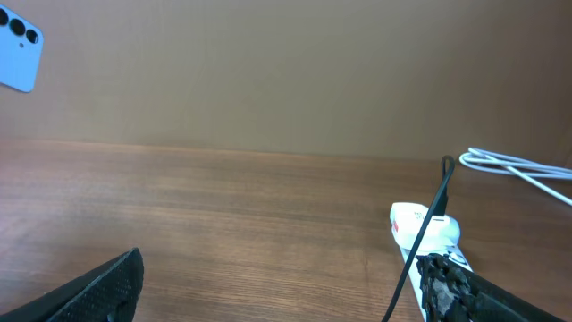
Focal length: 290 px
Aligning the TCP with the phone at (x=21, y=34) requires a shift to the left.
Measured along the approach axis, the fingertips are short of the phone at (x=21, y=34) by 8.9in.
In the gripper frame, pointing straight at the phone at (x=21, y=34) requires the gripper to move up.
